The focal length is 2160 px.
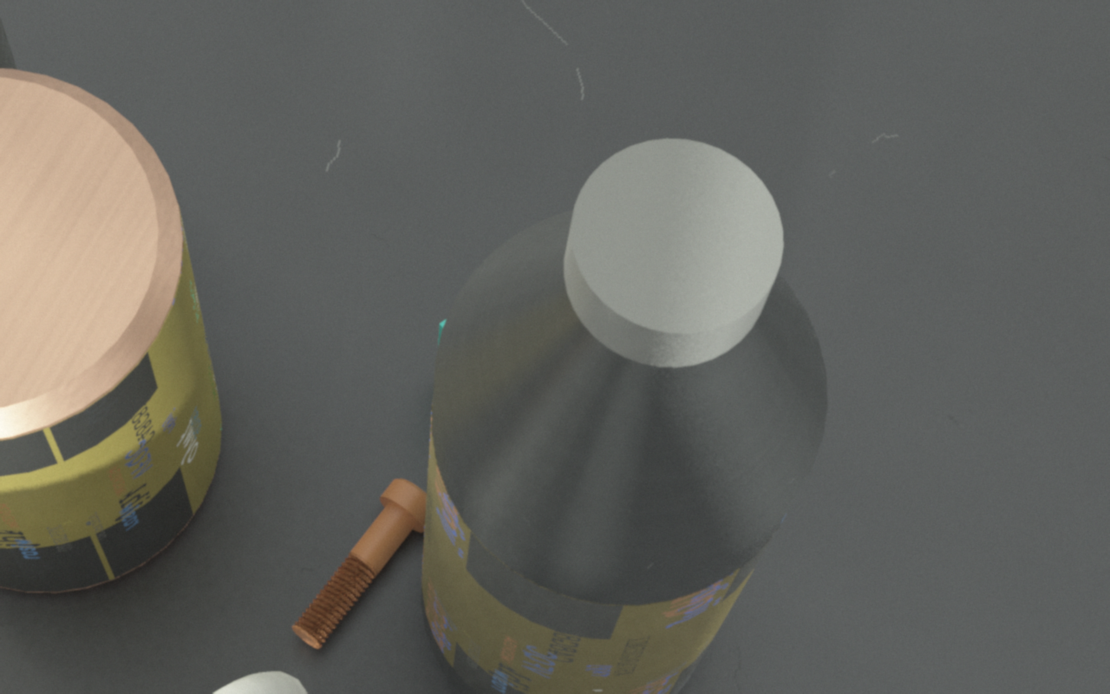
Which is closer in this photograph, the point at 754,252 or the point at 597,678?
the point at 754,252

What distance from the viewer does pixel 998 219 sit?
20.74 inches

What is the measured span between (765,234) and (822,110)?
0.780 ft

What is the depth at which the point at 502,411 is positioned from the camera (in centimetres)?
33.7

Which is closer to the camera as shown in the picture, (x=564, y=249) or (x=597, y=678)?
(x=564, y=249)

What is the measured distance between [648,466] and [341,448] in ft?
0.576

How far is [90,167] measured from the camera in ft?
1.291

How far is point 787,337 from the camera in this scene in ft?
1.118

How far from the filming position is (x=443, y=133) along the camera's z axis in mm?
524

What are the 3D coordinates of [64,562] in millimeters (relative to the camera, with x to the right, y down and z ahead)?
(-103, 45, 452)

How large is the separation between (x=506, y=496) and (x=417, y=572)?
145 mm

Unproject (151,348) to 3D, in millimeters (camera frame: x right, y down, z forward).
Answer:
(-73, 0, 388)

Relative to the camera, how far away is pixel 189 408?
0.434 metres

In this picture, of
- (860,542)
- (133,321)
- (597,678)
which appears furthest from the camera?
(860,542)

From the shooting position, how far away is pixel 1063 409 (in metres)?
0.510

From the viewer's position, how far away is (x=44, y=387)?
0.377m

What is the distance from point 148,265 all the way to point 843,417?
18.6 cm
